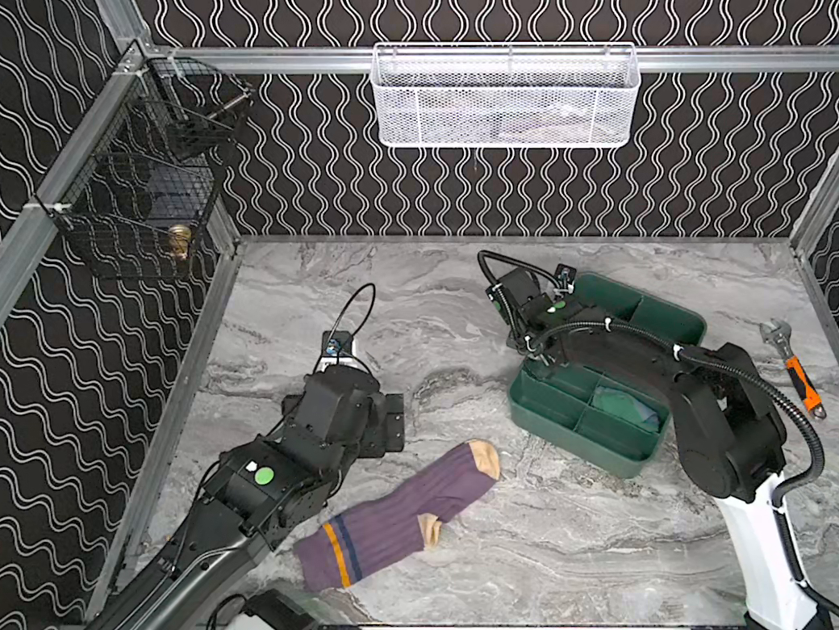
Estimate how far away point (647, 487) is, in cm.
90.7
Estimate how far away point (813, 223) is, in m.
1.200
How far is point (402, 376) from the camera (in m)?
1.029
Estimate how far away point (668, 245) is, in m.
1.230
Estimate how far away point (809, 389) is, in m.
1.000
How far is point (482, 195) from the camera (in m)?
1.196
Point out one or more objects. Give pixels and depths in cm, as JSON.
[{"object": "blue orange striped sock", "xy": [602, 396], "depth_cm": 93.5}, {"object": "purple striped sock", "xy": [350, 546], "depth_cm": 84.8}]
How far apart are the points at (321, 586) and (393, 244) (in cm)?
65.2
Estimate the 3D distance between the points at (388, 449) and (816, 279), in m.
0.978
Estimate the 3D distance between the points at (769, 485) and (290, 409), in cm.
52.2
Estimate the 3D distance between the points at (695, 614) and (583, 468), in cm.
24.1
